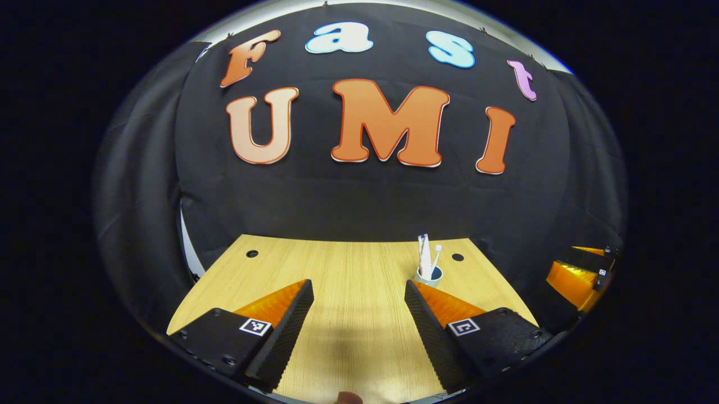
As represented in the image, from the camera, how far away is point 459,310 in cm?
8.1

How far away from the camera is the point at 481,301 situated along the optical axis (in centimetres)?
36.2

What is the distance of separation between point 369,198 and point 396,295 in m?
0.327

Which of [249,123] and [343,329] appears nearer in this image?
[343,329]

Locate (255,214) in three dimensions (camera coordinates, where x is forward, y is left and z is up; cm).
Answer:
(55.4, 35.9, -3.1)

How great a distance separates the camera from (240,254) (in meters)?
0.502

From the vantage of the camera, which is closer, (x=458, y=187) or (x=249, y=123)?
(x=249, y=123)

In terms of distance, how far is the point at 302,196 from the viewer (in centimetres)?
52.9

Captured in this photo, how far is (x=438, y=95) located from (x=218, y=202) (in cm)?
80.3

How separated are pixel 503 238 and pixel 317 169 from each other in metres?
0.812

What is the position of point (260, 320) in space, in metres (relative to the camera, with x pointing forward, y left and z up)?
(0.071, 0.055, -0.073)

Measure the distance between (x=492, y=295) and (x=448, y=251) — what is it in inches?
10.40

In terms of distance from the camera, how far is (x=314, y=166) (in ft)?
1.568

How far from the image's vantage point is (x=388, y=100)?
14.96 inches

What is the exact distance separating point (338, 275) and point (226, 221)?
478mm

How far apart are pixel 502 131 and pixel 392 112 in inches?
15.02

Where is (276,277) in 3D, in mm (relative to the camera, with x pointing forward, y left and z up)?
(441, 238, -233)

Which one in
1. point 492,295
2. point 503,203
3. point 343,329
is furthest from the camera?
point 503,203

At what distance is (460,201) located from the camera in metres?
0.542

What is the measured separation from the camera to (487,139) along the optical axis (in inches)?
16.51

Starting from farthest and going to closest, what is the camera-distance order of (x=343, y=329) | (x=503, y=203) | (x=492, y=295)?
1. (x=503, y=203)
2. (x=492, y=295)
3. (x=343, y=329)

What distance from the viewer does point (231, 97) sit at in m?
0.349

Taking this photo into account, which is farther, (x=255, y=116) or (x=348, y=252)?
(x=348, y=252)
